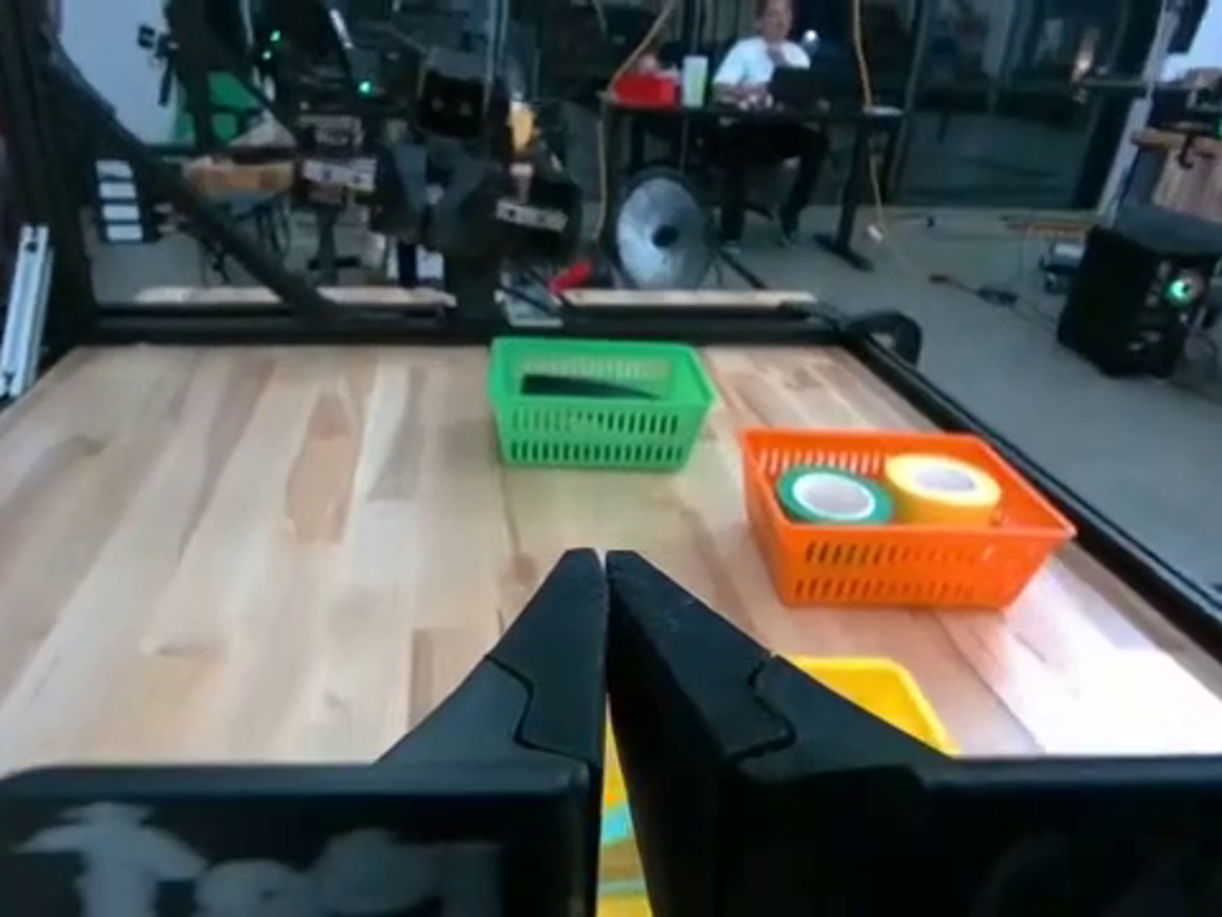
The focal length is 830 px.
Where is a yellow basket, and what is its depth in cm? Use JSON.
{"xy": [877, 683], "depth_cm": 31.4}
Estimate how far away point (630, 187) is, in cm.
352.7
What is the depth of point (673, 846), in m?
0.077
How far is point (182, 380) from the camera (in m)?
0.683
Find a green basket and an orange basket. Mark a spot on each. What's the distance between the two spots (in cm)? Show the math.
Green basket: pixel (563, 431), depth ≈ 55.3 cm
Orange basket: pixel (841, 564), depth ≈ 42.3 cm
Gap across the image ≈ 15.6 cm
Depth gap = 55.3 - 42.3 = 13.0 cm
Distance = sqrt(gap across the image^2 + depth gap^2) = sqrt(15.6^2 + 13.0^2) = 20.3 cm
